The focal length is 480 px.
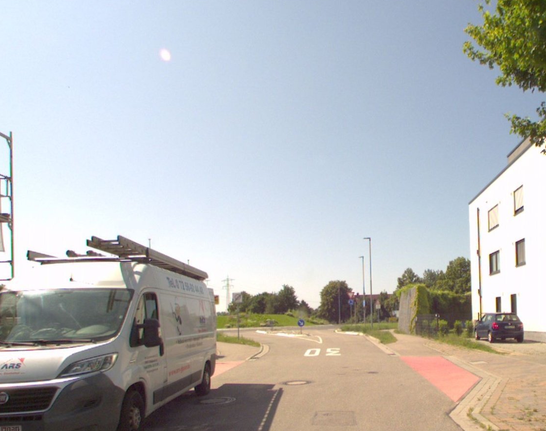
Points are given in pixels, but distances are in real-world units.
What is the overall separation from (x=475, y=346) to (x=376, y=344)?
635 centimetres

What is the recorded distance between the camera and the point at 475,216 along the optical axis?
33.3 metres

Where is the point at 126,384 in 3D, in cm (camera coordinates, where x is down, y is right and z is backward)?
(209, -179, -605)

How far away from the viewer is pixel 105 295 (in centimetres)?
758

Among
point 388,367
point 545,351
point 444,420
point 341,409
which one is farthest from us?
point 545,351

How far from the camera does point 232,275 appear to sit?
3104 cm

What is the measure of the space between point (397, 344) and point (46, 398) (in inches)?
803

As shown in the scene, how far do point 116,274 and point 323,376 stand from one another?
625 centimetres

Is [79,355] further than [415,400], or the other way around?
[415,400]

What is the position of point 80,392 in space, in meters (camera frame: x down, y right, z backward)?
(1.89, -2.02, -5.28)

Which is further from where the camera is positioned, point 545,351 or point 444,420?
point 545,351

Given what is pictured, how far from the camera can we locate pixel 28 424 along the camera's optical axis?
16.6 feet

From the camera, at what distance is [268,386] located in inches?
404

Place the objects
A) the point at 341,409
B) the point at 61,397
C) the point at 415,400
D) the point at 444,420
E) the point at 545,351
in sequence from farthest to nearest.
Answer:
1. the point at 545,351
2. the point at 415,400
3. the point at 341,409
4. the point at 444,420
5. the point at 61,397

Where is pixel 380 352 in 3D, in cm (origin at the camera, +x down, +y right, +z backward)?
(559, 450, -1887)

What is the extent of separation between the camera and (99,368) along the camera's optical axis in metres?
5.41

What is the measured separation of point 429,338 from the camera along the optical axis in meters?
27.2

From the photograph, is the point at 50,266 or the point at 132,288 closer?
the point at 132,288

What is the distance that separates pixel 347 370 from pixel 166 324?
22.8ft

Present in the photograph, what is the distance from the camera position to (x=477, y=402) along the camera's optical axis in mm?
7313

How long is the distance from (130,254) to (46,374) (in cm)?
264

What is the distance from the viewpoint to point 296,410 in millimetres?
7359

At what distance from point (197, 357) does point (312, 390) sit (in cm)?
232
